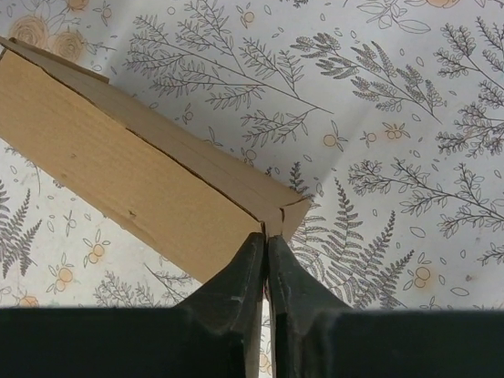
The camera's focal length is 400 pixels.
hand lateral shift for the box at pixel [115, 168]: 7.6 cm to the left
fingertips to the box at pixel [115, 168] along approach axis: 5.6 cm
